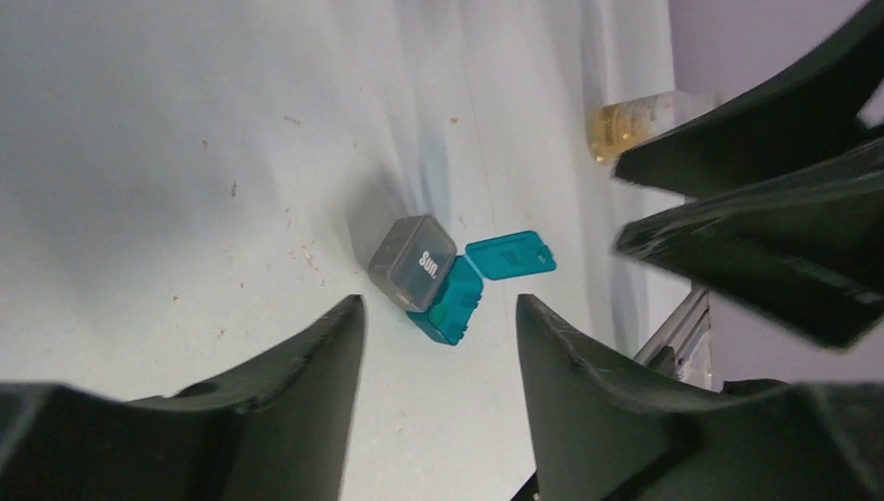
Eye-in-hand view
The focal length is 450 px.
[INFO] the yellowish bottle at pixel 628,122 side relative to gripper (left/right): Right.
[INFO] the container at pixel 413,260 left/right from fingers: 0.5 inches left.
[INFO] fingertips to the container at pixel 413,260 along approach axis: 1.6 inches.
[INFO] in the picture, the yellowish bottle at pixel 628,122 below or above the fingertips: Above.
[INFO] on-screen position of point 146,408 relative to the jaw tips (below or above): Below.
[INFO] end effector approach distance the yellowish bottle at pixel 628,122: 8.7 inches.
